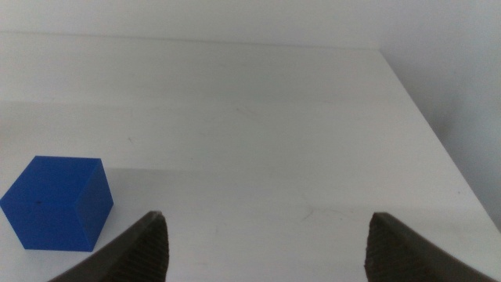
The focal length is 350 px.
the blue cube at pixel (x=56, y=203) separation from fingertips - 18 centimetres
